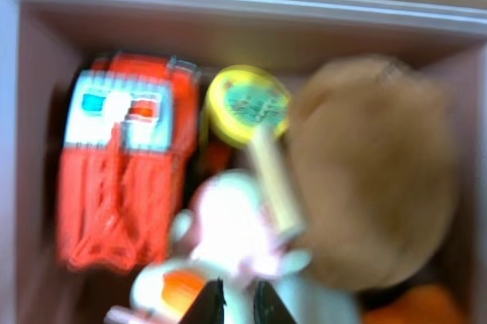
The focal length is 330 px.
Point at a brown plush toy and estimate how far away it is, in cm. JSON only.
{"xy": [371, 153], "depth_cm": 13.1}
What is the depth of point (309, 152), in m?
0.147
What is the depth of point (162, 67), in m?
0.156
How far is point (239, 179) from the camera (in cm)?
15.0
